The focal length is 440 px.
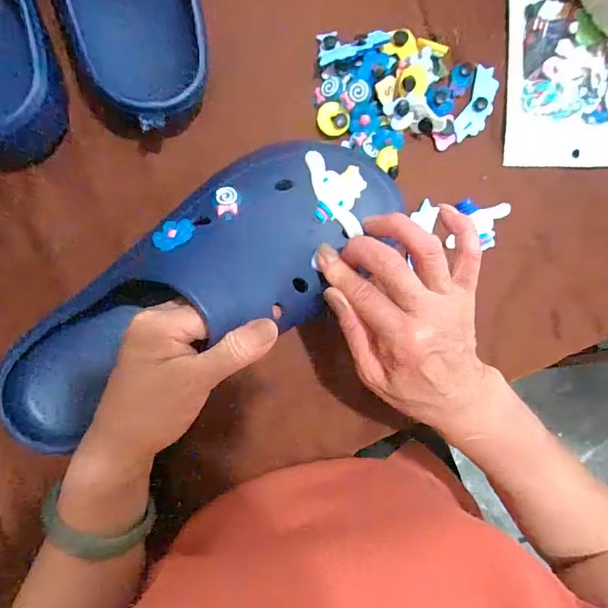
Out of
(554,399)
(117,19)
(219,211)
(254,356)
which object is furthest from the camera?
(554,399)

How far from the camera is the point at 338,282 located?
0.272 meters

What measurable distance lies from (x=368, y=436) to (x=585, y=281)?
235mm

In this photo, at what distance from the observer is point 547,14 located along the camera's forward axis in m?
0.369

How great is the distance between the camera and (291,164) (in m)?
0.312

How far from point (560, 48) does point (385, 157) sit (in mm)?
168

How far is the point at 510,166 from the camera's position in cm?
37.4

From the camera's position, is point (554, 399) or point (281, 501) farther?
point (554, 399)

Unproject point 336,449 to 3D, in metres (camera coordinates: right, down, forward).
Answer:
(0.026, 0.118, 0.345)

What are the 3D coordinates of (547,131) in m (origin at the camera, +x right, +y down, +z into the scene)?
(0.200, -0.140, 0.372)

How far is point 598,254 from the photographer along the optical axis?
38.3cm

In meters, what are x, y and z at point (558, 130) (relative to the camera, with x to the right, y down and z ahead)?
(0.209, -0.141, 0.372)

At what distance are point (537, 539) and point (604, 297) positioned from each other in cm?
21.5

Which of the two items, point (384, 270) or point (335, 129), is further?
point (335, 129)

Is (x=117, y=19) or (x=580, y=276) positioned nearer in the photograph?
(x=117, y=19)

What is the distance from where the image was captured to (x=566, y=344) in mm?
375

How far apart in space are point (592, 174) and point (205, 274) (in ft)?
1.101

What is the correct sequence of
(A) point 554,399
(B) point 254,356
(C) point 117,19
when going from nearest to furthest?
(B) point 254,356
(C) point 117,19
(A) point 554,399

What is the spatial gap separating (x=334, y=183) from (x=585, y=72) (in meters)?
0.241

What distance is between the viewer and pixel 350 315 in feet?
0.886

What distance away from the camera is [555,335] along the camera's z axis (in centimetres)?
37.3

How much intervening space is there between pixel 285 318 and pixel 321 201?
0.255 ft

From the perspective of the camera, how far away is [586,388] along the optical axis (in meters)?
1.085
